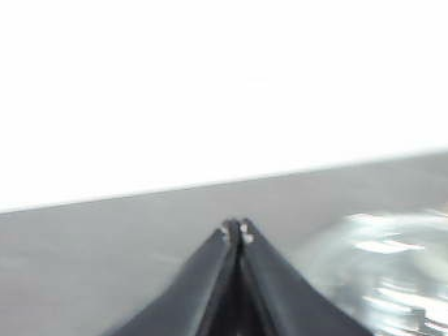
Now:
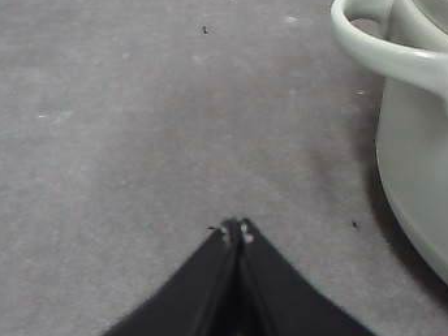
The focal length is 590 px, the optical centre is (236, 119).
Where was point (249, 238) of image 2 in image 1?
on the gripper
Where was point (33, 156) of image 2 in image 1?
out of view
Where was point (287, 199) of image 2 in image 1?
out of view
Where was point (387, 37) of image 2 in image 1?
out of view
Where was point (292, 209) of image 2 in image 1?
out of view
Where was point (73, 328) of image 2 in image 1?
out of view
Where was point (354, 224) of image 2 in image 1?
out of view
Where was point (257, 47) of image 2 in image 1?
hidden
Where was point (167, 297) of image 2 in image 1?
on the gripper
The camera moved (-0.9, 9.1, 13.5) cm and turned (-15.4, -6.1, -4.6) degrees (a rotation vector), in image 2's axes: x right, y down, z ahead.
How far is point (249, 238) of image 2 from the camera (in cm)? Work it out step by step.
In image 1: it moves with the camera, so can't triangulate
Estimated depth ≈ 11.9 cm
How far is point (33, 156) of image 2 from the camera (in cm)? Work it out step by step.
In image 1: out of view, so can't triangulate
Estimated depth ≈ 36.5 cm
